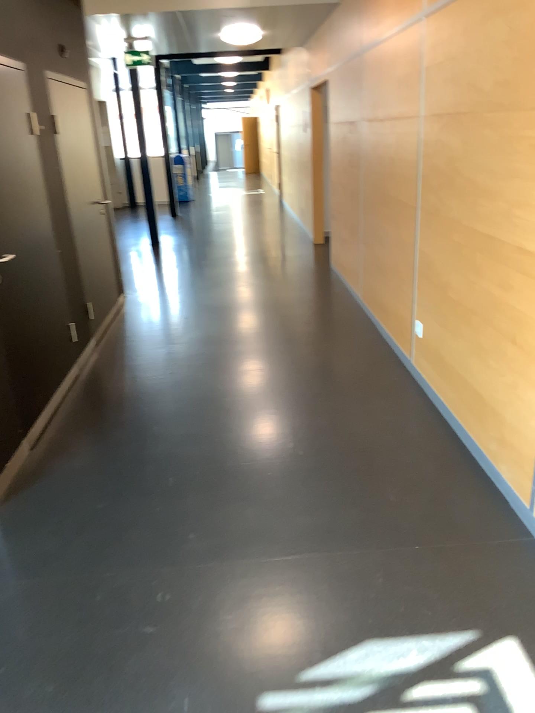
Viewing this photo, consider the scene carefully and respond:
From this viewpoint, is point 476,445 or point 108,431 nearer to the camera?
point 476,445

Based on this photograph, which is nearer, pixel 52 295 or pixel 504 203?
pixel 504 203

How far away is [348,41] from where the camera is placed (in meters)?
4.70

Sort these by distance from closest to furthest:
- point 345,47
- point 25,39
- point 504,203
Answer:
point 504,203 < point 25,39 < point 345,47

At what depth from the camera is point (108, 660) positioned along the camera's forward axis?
72.9 inches

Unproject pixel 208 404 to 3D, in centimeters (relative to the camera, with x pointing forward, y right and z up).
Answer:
(355, -34, -33)

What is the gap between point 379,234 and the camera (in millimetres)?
4125

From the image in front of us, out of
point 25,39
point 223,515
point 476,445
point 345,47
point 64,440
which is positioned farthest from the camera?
point 345,47

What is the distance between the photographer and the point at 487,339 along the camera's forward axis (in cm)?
251

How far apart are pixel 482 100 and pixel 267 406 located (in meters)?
1.93

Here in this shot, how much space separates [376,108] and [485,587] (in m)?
3.07

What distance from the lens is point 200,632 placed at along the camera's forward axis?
6.34ft

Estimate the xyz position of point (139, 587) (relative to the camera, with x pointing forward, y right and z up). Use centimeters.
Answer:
(214, -46, -87)

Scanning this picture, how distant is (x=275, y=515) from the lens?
8.19ft

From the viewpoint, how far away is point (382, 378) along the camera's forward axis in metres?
3.76

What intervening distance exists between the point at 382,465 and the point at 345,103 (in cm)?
340

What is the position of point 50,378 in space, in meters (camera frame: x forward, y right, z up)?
(3.68, -1.35, -0.19)

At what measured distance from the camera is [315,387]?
3.69 meters

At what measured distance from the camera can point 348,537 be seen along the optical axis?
234 cm

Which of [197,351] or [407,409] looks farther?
[197,351]

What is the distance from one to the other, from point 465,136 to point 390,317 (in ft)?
5.41

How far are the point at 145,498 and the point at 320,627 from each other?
1061 mm

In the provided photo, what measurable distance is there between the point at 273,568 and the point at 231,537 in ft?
0.82
